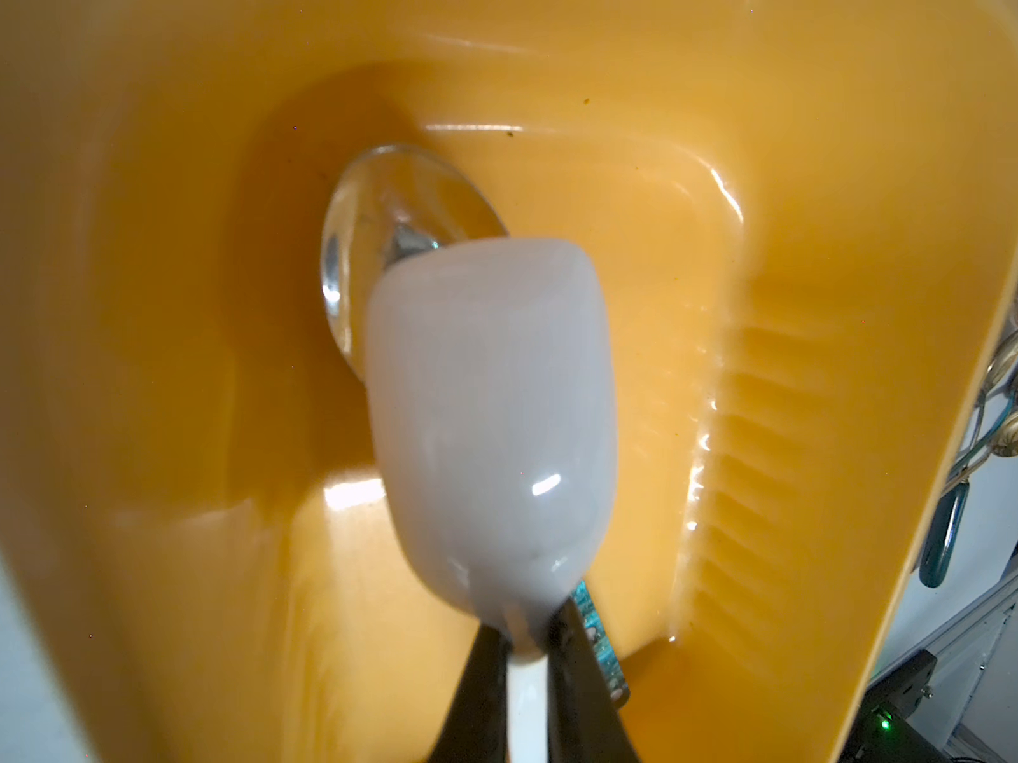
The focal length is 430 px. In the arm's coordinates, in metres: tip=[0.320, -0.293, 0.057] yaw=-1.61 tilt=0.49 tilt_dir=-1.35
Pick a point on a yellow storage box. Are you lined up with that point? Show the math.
Yellow storage box: at (843, 263)
Spot straight below the gripper: (466, 512)
Error right in the image: about 0.096 m
Error up in the image: about 0.067 m
Image right, in the arm's axes = (cos(yaw), sin(yaw)) = (cos(-1.61), sin(-1.61)) = (-0.039, -0.999)
Image up, in the arm's axes = (-sin(yaw), cos(yaw)) = (0.999, -0.039)
Move = error right * image right + error up * image up = 0.096 * (-0.039, -0.999) + 0.067 * (0.999, -0.039) = (0.063, -0.099) m
Target = tip + move = (0.320, -0.293) + (0.063, -0.099) = (0.383, -0.392) m
Length of the move = sqrt(0.063^2 + (-0.099)^2) = 0.117 m
Lined up (within 0.02 m)? 0.117 >= 0.02, so no
